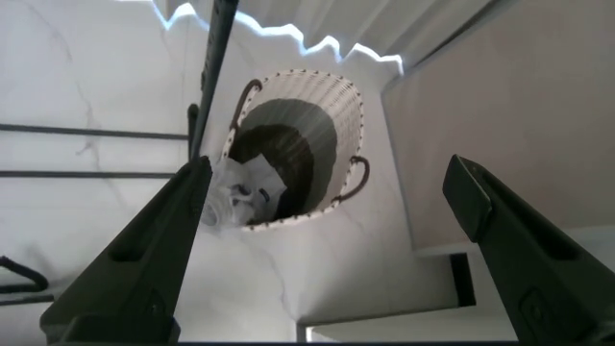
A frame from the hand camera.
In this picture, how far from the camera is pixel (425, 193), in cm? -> About 132.0 cm from the camera.
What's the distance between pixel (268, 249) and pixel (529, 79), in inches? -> About 41.1 in, straight-line.
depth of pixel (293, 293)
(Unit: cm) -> 112.2 cm from the camera.
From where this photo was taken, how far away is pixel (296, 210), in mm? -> I'd say 1052 mm.
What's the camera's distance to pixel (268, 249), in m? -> Looks like 1.132 m.
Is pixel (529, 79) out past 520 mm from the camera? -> yes
